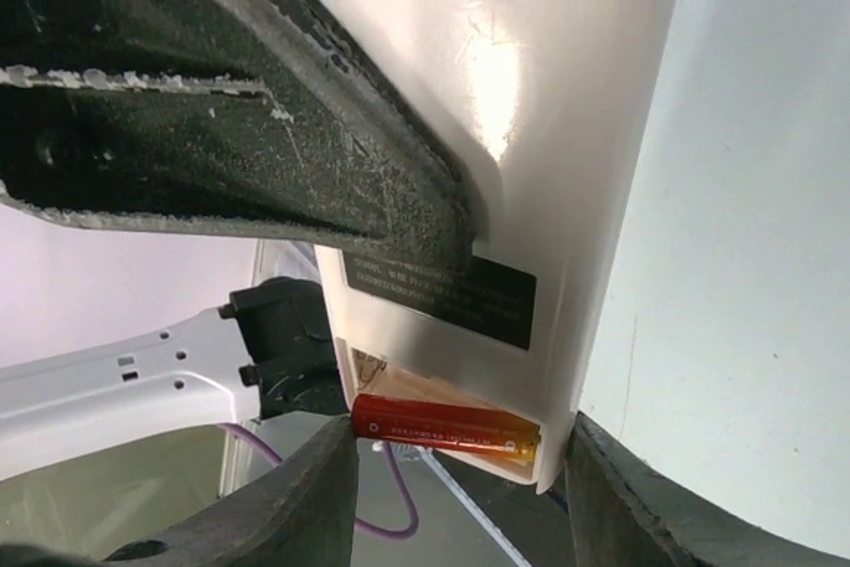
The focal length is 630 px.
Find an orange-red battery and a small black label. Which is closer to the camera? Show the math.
Orange-red battery: pixel (486, 432), depth: about 13.2 cm
Small black label: pixel (482, 300), depth: about 10.2 cm
Compare the depths: 10.2 < 13.2
Answer: small black label
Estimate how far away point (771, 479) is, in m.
0.306
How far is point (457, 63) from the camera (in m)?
0.076
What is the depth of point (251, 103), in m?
0.087
